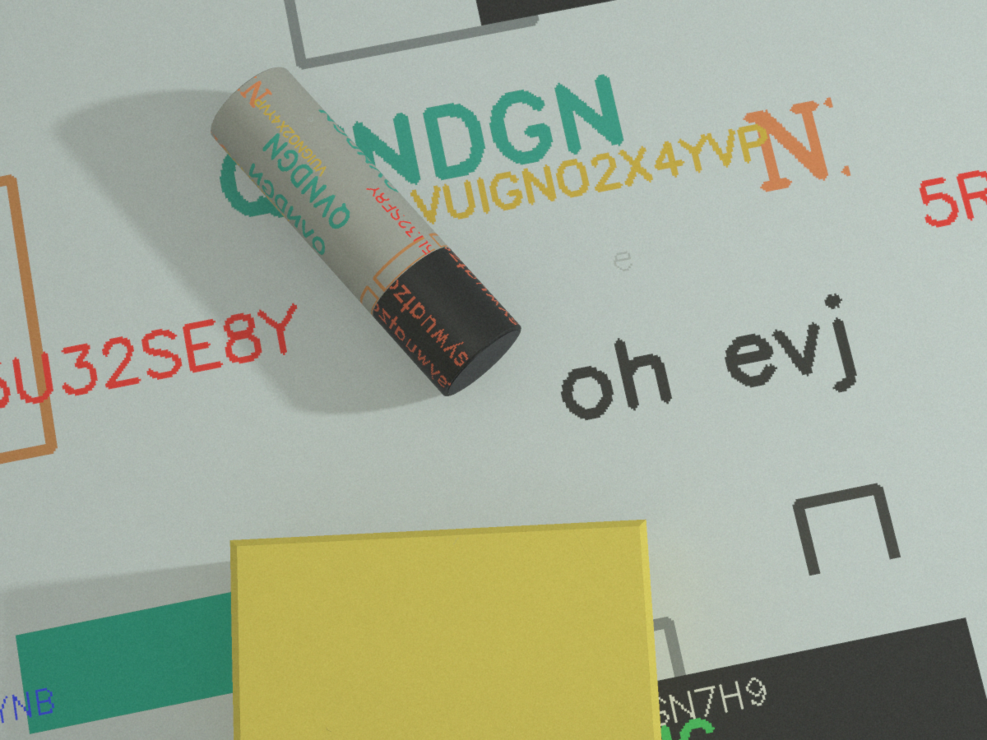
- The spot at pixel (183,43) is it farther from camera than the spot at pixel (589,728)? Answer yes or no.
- Yes
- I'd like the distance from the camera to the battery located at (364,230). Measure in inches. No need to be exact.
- Around 14 inches
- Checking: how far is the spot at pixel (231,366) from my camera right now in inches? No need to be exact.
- Around 14 inches
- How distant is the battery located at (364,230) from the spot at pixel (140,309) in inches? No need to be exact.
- Around 2 inches
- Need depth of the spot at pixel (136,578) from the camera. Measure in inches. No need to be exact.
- Around 14 inches
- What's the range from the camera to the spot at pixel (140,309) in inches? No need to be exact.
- Around 14 inches
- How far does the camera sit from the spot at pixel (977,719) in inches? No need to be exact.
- Around 14 inches
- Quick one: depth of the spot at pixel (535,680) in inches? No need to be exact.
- Around 13 inches
